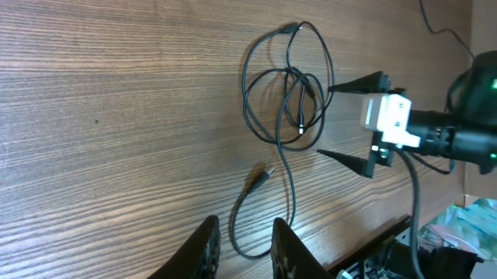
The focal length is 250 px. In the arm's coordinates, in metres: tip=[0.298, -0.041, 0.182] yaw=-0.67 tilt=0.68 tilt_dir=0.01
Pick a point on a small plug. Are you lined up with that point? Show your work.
Small plug: pixel (265, 175)
Spot straight below the gripper: (147, 163)
Offset right in the picture ≈ 0.155 m
Offset up in the picture ≈ -0.028 m
Picture right, in the arm's axes = (cos(yaw), sin(yaw)) = (cos(-0.67), sin(-0.67)) = (0.784, -0.621)
Picture up, in the arm's axes = (-sin(yaw), cos(yaw)) = (0.621, 0.784)
Move = offset right × picture right + offset up × picture up = 0.155 × (0.784, -0.621) + (-0.028) × (0.621, 0.784) = (0.104, -0.118) m
Target = tip + move = (0.298, -0.041) + (0.104, -0.118) = (0.402, -0.159) m
Distance to move = √(0.104² + (-0.118)²) = 0.157 m
Lined up (within 0.02 m)? 0.157 ≥ 0.02, so no
